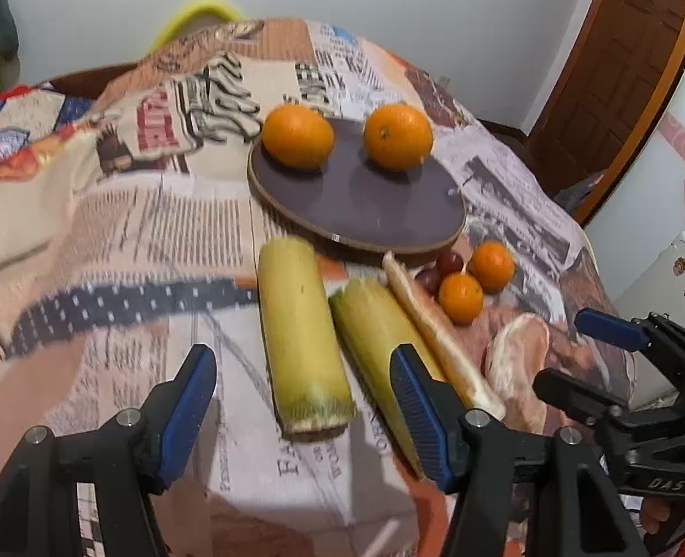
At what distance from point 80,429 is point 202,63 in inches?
19.95

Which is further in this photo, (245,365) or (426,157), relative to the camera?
(426,157)

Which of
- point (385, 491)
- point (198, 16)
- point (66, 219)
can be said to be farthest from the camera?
point (198, 16)

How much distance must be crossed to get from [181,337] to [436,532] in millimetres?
169

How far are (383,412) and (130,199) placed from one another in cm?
21.8

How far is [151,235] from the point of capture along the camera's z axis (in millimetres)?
194

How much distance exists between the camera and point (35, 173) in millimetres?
211

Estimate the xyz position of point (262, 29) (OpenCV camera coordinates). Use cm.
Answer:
(-13.3, -45.6, 48.6)

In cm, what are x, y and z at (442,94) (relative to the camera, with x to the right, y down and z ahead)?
(21.6, -37.3, 60.5)

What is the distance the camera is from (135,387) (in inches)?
5.42

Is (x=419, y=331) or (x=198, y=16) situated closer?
(x=419, y=331)

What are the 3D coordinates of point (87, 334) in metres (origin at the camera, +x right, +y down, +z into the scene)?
(-0.135, 0.032, 0.143)

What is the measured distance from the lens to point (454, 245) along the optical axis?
27.4 cm

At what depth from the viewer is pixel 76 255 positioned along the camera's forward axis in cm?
17.3

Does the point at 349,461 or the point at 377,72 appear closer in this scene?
the point at 349,461

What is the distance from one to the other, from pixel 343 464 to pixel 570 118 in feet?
7.822

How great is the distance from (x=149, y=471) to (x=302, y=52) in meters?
0.608

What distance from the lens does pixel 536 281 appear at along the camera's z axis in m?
0.271

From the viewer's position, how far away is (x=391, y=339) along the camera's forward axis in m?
0.169

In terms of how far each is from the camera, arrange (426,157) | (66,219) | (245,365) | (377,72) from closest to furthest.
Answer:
(245,365) → (66,219) → (426,157) → (377,72)

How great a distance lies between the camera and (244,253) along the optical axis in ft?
0.696

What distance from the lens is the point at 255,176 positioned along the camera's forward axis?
24.3 cm

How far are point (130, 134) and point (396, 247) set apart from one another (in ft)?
0.871
